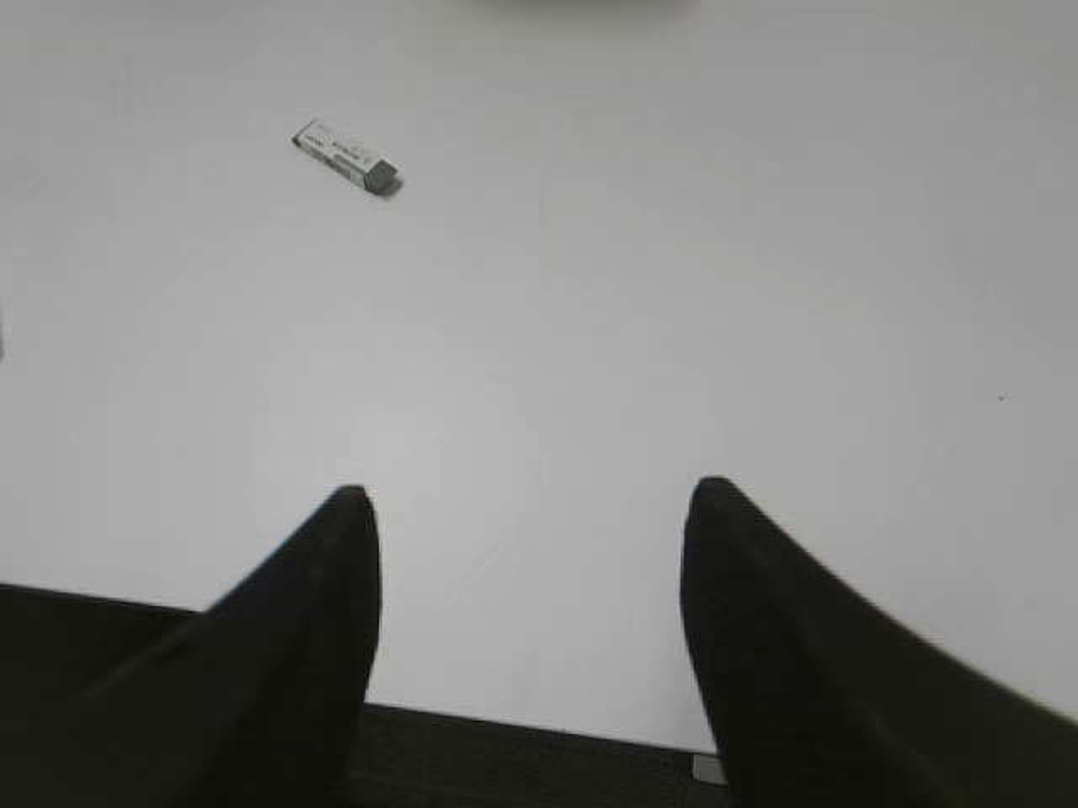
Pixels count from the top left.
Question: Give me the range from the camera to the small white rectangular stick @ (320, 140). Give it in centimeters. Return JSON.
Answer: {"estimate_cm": 42.2}

